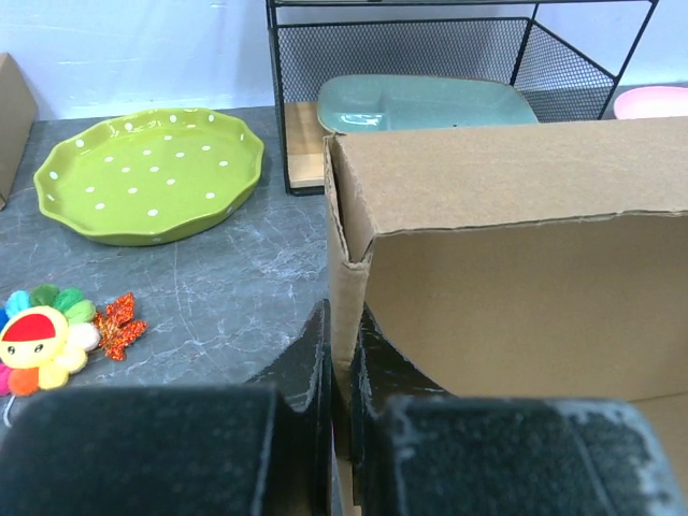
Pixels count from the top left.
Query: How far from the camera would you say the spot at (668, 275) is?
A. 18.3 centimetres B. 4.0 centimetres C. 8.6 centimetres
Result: A. 18.3 centimetres
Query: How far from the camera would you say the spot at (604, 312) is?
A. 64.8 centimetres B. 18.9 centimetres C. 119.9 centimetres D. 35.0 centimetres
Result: B. 18.9 centimetres
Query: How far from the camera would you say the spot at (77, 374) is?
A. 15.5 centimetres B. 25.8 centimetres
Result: B. 25.8 centimetres
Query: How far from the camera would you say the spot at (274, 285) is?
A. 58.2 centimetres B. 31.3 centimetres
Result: B. 31.3 centimetres
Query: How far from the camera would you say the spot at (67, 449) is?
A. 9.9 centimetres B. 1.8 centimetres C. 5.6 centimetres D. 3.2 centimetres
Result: D. 3.2 centimetres
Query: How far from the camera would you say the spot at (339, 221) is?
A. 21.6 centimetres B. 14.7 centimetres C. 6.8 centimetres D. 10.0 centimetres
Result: D. 10.0 centimetres
